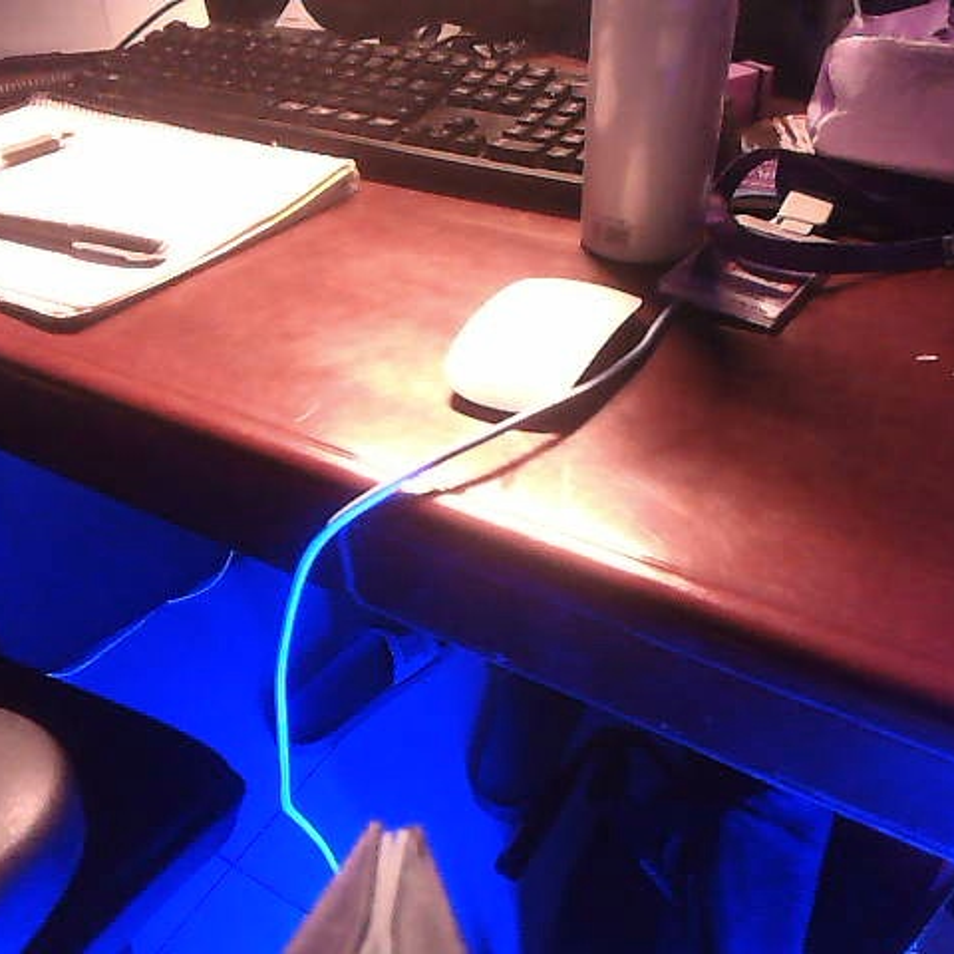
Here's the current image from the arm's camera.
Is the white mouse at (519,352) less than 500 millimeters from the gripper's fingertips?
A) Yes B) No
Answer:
A) Yes
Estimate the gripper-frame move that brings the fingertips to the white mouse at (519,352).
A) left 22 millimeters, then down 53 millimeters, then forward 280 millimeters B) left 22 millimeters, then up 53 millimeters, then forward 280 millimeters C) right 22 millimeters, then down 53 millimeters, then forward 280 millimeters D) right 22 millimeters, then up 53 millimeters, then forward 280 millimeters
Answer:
C) right 22 millimeters, then down 53 millimeters, then forward 280 millimeters
